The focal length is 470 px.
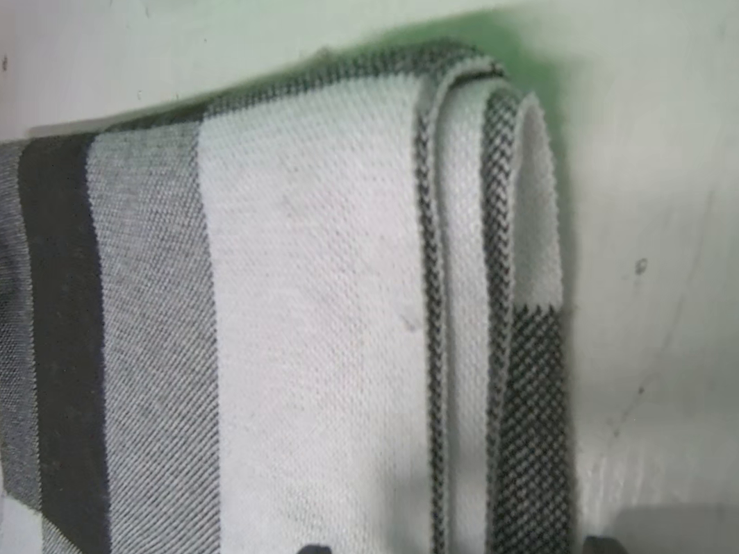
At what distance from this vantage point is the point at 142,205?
15.0 cm

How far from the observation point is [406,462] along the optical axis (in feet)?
0.301

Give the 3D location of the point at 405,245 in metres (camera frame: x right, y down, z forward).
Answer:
(0.007, -0.005, 0.084)

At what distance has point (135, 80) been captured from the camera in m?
0.196

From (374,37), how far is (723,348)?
0.101 m

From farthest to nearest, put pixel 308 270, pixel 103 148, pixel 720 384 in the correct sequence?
pixel 103 148 > pixel 308 270 > pixel 720 384

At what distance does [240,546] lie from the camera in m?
0.132

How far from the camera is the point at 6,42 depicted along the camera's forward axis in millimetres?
279

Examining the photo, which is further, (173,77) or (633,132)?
(173,77)

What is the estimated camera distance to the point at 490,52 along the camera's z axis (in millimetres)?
102

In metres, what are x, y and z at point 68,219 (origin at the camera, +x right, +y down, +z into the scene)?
(-0.113, -0.020, 0.187)

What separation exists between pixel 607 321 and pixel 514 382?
0.022 m

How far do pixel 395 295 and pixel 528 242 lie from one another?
0.087 ft

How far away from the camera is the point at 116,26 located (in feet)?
0.665

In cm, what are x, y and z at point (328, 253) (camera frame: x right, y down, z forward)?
(-0.8, -0.4, 9.9)

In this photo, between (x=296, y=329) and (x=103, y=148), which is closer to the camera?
(x=296, y=329)

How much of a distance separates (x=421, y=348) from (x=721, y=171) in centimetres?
6.0

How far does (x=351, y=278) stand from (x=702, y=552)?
0.082 m

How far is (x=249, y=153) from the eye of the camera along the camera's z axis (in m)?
0.112

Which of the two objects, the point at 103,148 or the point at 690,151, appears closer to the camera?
the point at 690,151

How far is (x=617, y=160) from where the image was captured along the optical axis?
0.284 ft

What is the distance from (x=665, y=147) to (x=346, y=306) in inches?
2.63

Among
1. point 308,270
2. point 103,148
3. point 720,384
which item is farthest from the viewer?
point 103,148
